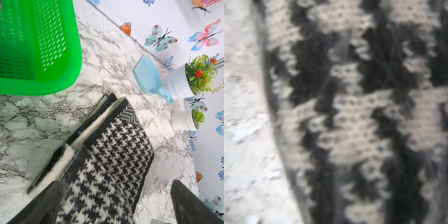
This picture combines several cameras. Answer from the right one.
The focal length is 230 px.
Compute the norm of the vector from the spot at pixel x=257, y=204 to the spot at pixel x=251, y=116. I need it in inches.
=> It's about 2.0 inches.
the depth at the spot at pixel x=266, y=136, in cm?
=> I'd say 15.4 centimetres.
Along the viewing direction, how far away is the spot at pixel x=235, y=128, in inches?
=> 6.3 inches.
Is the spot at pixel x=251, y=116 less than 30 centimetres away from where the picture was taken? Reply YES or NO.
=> YES.
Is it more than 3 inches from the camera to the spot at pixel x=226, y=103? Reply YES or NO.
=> YES.
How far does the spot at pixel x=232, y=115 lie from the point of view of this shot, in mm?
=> 159 millimetres.
